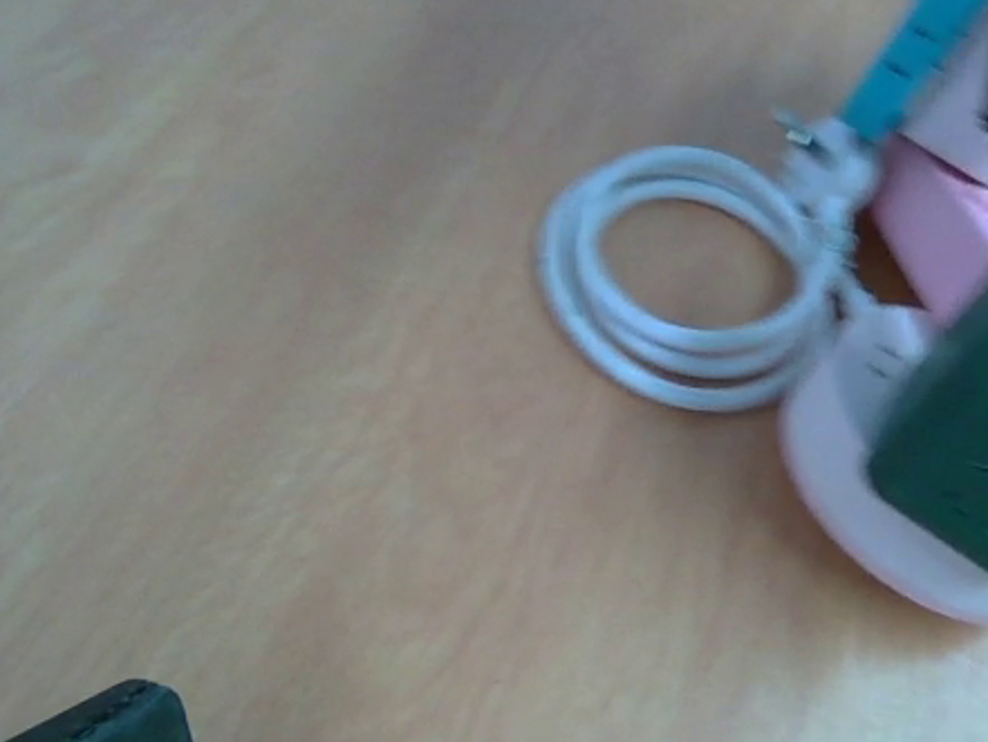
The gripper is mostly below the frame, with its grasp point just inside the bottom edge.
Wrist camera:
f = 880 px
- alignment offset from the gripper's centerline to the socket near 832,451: right by 64 mm, down by 41 mm
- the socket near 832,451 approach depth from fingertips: 147 mm
